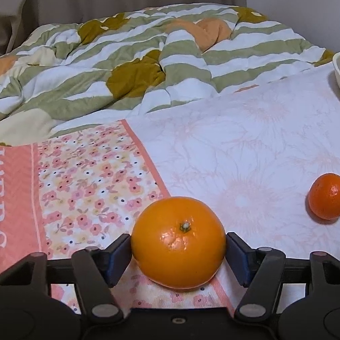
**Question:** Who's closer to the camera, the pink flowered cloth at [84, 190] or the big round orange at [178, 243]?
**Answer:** The big round orange is closest.

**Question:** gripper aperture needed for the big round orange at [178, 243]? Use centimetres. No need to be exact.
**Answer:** Looks like 5 cm.

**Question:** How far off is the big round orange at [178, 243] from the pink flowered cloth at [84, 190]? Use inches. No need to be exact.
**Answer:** Straight line: 5 in.

